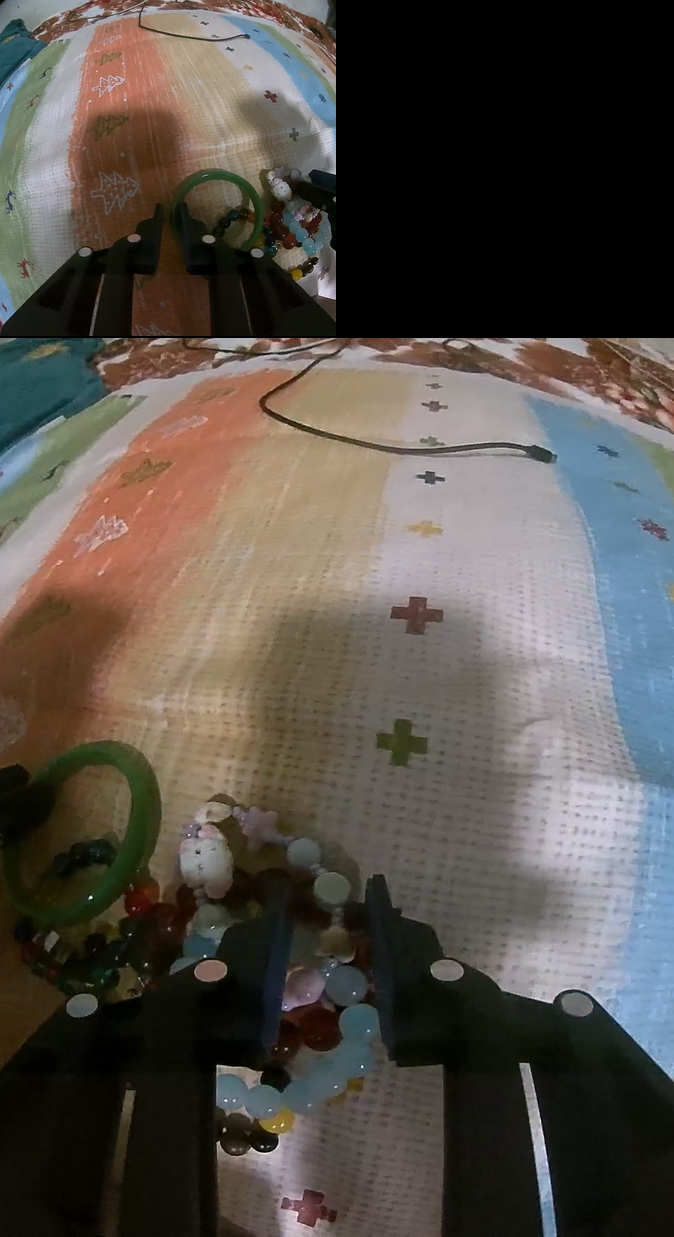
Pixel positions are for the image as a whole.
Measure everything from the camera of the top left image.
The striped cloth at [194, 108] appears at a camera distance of 5.8in.
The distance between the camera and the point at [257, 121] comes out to 5.5in.
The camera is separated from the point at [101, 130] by 5.5in.
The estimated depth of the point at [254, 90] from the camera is 6.1in.
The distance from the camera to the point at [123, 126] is 5.5in.
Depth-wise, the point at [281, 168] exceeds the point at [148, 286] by 1.2in.
